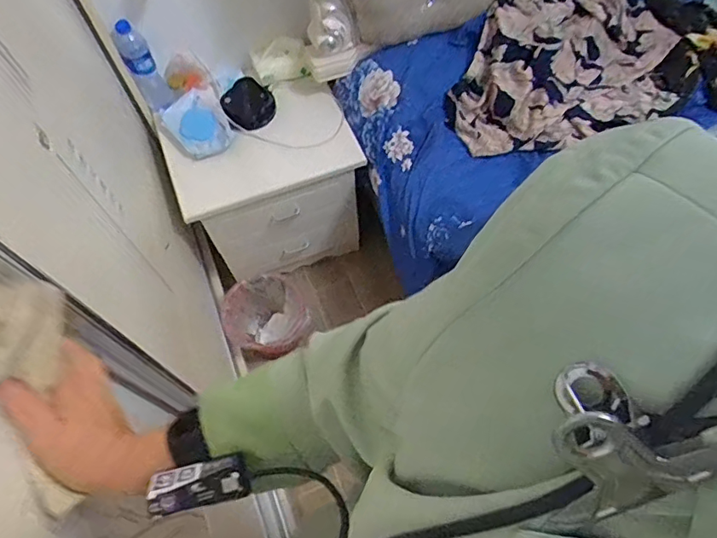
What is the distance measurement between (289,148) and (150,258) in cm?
56.4

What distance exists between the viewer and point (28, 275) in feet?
1.42

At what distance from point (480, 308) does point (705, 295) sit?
72 mm

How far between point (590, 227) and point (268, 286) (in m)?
1.37

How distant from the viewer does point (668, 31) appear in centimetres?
128.6

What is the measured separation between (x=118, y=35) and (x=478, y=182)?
88.8cm

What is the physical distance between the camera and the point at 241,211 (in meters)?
1.33

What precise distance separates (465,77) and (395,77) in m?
0.17

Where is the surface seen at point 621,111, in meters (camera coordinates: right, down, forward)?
(0.621, -0.372, 1.216)

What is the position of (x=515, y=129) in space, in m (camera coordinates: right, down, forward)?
(0.375, -0.333, 1.236)

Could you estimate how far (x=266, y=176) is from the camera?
4.684ft

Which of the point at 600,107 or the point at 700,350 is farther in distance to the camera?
the point at 600,107

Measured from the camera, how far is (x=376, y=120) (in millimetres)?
1314

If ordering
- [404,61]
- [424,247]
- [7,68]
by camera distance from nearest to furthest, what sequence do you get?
[7,68] < [424,247] < [404,61]

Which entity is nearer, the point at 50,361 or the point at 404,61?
the point at 50,361

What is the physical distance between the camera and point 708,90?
1.24 metres

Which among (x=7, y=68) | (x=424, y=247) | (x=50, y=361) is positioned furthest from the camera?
(x=424, y=247)

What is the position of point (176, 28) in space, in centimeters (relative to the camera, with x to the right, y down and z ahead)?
(-43.9, -58.3, 130.4)

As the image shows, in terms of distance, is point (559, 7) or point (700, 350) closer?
point (700, 350)

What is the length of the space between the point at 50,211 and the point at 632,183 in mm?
632

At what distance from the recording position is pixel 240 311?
1.53 meters

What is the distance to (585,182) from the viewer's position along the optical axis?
177mm

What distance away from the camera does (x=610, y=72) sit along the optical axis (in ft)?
4.11
